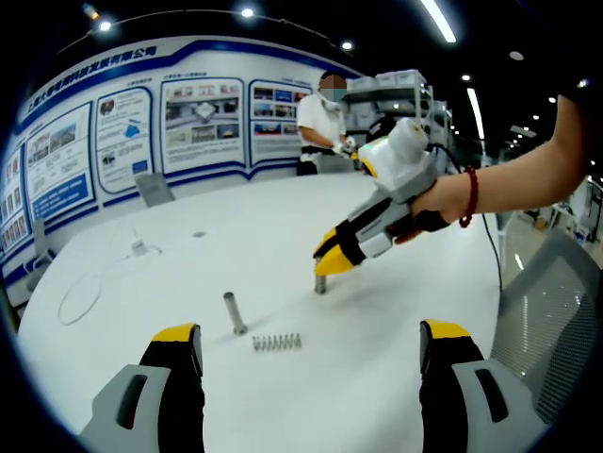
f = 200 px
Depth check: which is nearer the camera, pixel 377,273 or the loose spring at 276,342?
The loose spring at 276,342.

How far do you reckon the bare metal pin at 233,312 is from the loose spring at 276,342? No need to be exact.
2 inches.

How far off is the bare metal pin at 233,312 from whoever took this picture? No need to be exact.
7 inches.

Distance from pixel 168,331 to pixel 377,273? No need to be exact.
12 inches.

